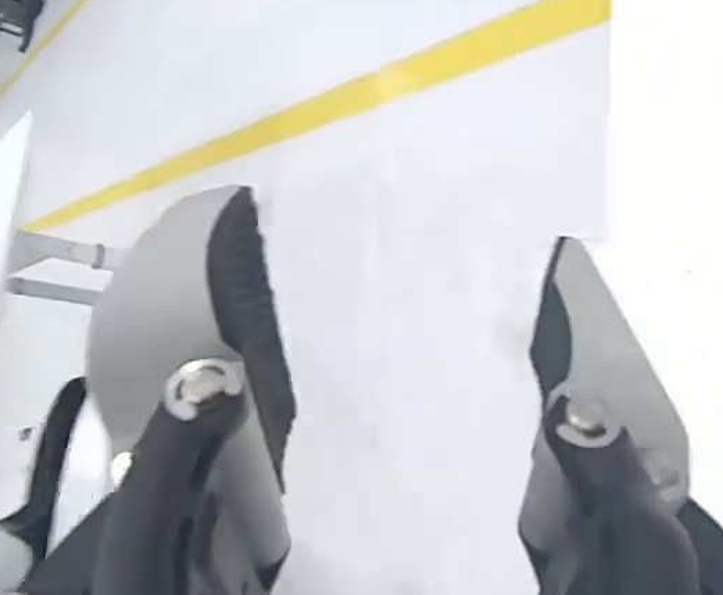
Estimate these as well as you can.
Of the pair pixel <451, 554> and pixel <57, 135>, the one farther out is pixel <57, 135>.
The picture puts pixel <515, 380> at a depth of 1.2m.
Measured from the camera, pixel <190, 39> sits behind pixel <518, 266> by 1.3m.
